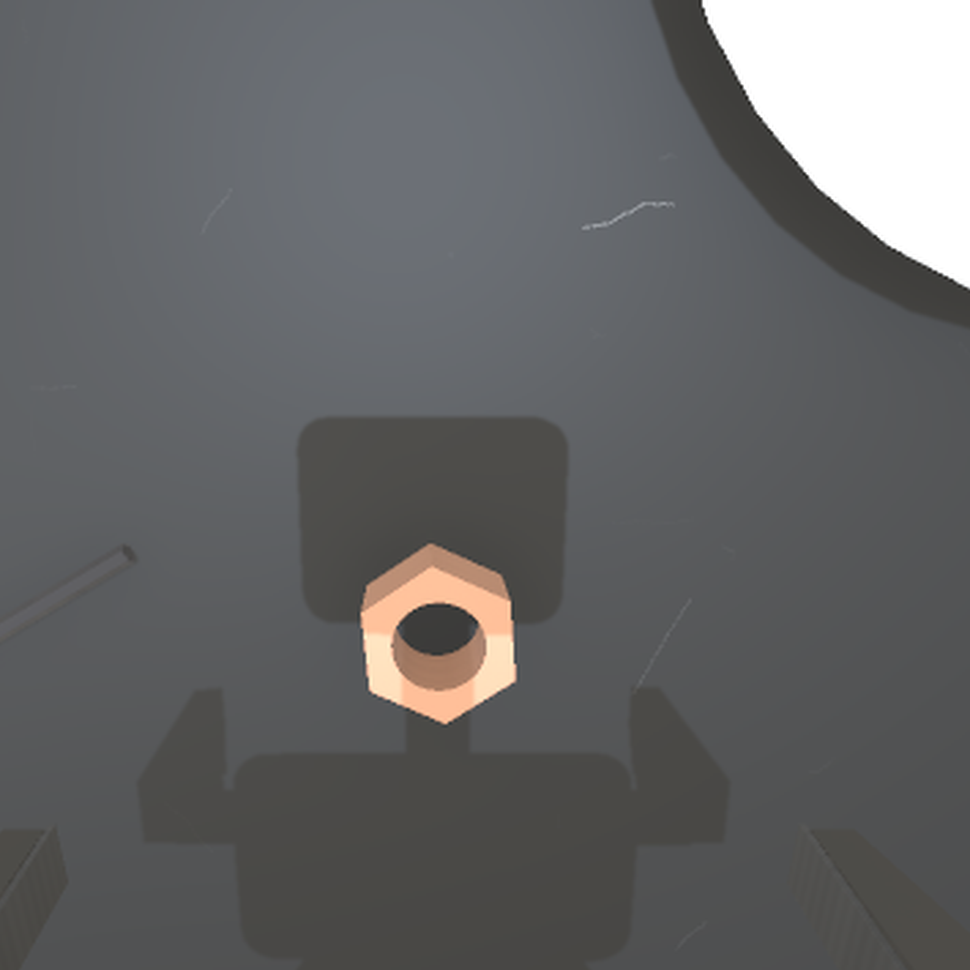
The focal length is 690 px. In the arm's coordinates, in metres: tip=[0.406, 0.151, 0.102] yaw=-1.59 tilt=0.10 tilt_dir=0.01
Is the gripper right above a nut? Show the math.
Nut: pixel (452, 670)
Where the gripper would land: (420, 615)
Gap right in the picture: about 0.007 m
Gap up in the picture: about -0.010 m
Picture right, in the arm's axes = (cos(yaw), sin(yaw)) = (cos(-1.59), sin(-1.59)) = (-0.019, -1.000)
Picture up, in the arm's axes = (-sin(yaw), cos(yaw)) = (1.000, -0.019)
Move = gap right * picture right + gap up * picture up = 0.007 * (-0.019, -1.000) + (-0.010) * (1.000, -0.019) = (-0.010, -0.007) m
New position = tip + move = (0.406, 0.151) + (-0.010, -0.007) = (0.396, 0.144) m
Distance to move = sqrt((-0.010)^2 + (-0.007)^2) = 0.012 m
Lined up (within 0.02 m)? 0.012 < 0.02, so yes
